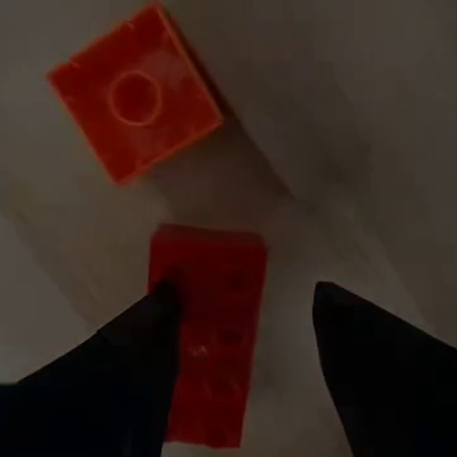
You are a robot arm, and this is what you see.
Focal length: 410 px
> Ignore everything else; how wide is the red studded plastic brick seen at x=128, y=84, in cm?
3.0 cm
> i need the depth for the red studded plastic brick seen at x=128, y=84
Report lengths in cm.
9.7 cm
